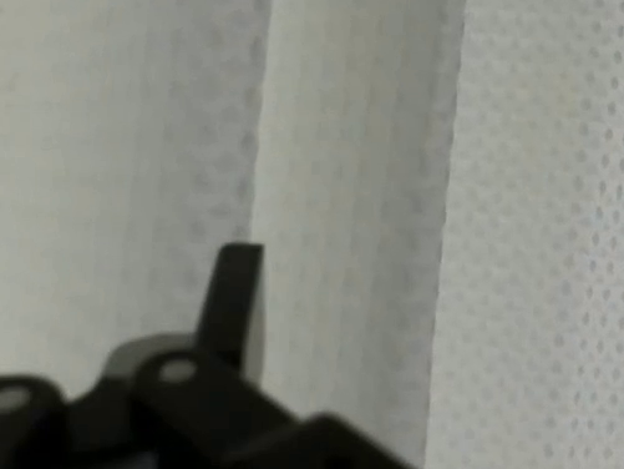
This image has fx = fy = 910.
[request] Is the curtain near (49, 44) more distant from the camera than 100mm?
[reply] yep
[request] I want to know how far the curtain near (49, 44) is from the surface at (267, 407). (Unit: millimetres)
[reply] 97
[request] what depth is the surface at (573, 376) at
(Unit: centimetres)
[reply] 32.4
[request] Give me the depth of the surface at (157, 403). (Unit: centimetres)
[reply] 10.9
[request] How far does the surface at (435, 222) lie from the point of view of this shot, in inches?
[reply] 8.6
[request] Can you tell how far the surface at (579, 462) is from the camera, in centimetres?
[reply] 32.6
